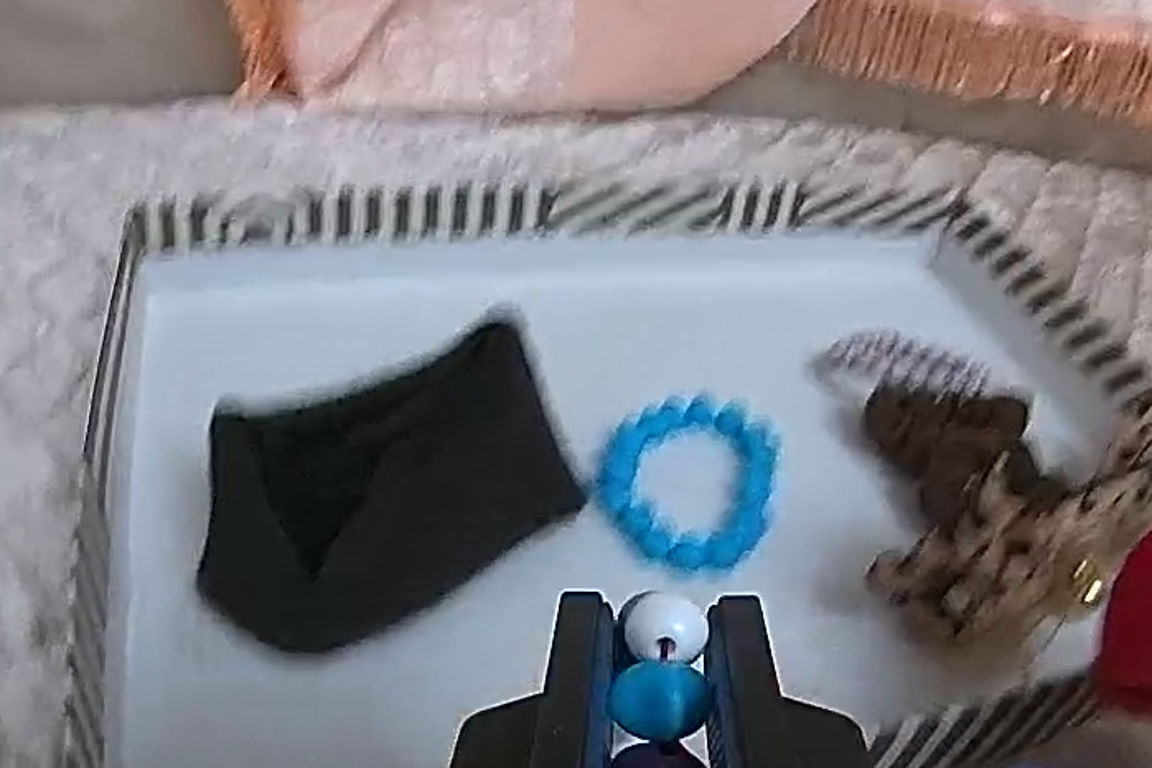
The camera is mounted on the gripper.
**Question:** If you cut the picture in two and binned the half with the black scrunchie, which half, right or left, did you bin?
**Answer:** left

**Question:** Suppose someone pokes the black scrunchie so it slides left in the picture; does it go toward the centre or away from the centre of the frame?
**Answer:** away from the centre

